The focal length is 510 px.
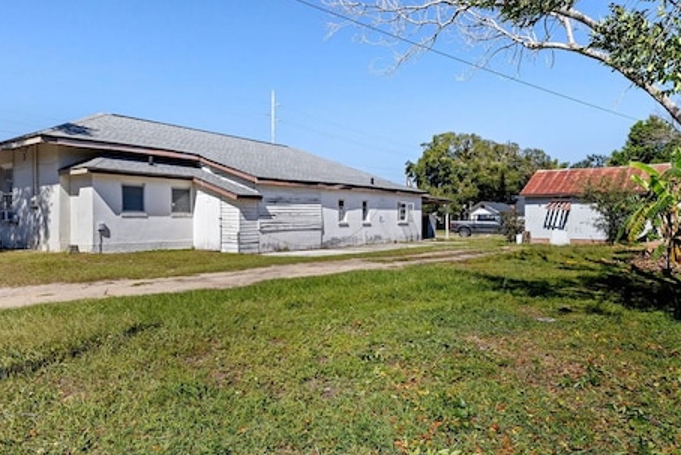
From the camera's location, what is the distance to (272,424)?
373 cm

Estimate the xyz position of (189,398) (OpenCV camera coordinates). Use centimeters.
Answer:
(-123, 139, 412)

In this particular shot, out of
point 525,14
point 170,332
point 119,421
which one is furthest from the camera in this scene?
point 525,14

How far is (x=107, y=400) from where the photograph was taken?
4.02 m

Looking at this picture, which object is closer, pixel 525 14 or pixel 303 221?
pixel 525 14

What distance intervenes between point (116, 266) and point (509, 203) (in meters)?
54.6

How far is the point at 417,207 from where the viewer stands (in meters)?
30.7

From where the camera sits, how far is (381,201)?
27.6 meters

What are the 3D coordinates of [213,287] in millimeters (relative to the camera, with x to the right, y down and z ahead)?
(-2526, 1190, 10053)

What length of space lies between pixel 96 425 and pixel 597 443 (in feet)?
11.6

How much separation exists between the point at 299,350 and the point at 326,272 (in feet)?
24.9

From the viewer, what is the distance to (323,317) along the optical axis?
7091 mm

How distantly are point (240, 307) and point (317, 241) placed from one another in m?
15.2

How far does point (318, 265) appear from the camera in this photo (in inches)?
599

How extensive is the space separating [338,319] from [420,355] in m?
1.82

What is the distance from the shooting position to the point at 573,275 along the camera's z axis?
13.2 metres

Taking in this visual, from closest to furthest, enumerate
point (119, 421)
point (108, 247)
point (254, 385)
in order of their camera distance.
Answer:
1. point (119, 421)
2. point (254, 385)
3. point (108, 247)

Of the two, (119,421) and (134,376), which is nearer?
(119,421)

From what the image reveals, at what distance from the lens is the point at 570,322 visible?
743 centimetres

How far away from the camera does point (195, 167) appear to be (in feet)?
68.4

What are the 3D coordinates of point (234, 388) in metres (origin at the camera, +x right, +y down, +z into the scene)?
(-0.92, 1.39, 4.41)

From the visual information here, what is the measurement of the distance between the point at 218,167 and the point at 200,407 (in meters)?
17.0

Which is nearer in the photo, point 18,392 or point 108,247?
point 18,392
